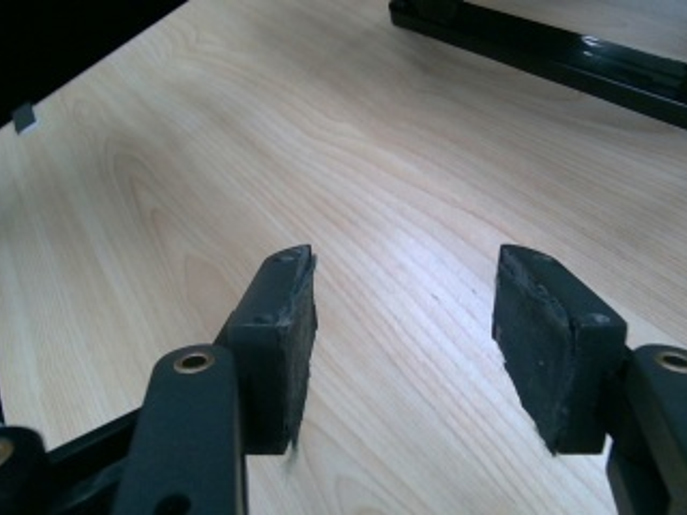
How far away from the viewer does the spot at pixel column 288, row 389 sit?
3.0in

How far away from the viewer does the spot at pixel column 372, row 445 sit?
7.3in

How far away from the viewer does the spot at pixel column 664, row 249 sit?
7.4in

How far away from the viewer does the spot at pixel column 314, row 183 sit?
11.0in

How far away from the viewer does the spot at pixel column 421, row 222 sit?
9.4in

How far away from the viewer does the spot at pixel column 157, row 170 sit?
13.4in

